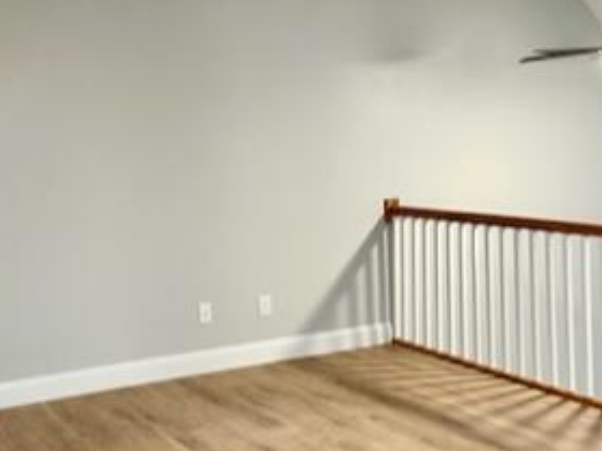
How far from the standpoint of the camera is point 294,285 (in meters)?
5.67

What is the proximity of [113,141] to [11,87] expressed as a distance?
0.60m

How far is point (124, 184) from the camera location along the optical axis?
5.12 m

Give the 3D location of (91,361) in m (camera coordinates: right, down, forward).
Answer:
(-1.15, 0.75, 5.08)

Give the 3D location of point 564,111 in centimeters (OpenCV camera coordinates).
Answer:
(188, -82, 670)

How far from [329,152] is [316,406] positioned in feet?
5.68

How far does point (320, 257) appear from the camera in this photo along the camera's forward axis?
5755 millimetres

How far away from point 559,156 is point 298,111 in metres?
2.16

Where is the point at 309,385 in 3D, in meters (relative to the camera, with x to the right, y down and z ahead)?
(0.05, 0.88, 5.10)

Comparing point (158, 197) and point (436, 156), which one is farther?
point (436, 156)

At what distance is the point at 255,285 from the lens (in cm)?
553

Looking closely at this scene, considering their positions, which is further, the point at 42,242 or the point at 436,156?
the point at 436,156

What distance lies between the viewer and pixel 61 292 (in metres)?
4.97

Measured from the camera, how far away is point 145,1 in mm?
5138

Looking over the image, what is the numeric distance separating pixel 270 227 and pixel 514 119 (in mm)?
2042

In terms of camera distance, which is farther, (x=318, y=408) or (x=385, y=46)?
(x=385, y=46)

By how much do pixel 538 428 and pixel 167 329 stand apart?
2141 mm

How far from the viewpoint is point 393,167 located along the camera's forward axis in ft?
19.7

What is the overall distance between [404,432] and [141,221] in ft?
6.26

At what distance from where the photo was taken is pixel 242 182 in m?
5.47

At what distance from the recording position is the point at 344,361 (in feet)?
18.3
